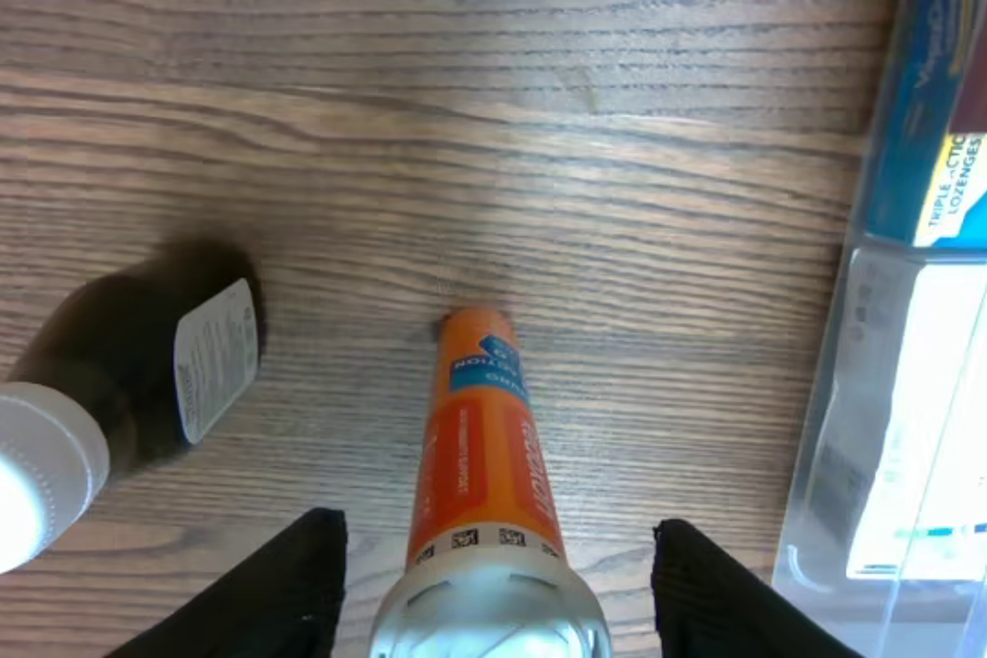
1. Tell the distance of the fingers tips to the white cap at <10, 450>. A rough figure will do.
~8 cm.
